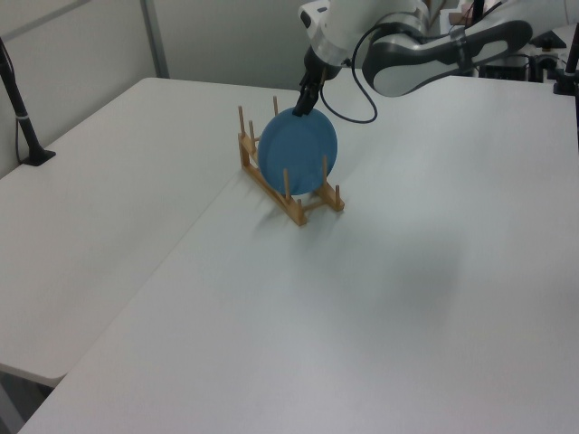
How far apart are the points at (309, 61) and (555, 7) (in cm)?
42.5
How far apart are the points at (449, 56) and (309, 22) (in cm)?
27.9
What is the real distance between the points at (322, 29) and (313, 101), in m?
0.149
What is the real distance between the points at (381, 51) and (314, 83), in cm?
21.3
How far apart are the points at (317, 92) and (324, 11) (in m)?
0.160
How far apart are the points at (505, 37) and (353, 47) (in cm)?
26.1
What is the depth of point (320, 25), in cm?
97.7
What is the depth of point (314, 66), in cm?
104.0
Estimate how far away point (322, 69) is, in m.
1.037
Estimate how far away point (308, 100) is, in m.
1.077
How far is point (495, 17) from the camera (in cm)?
81.9
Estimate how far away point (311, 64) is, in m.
1.044
